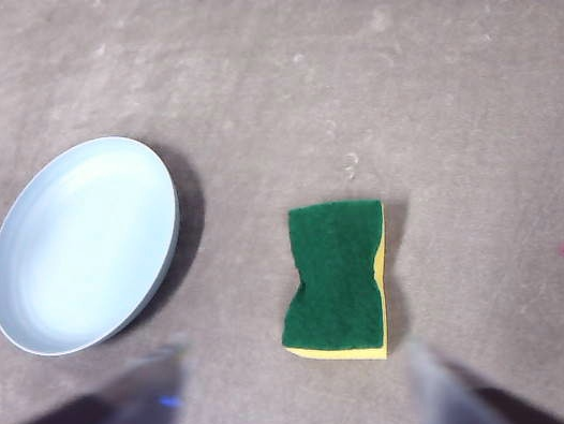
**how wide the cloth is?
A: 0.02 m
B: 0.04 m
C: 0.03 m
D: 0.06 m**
D

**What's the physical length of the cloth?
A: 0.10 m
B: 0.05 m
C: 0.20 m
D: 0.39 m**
A

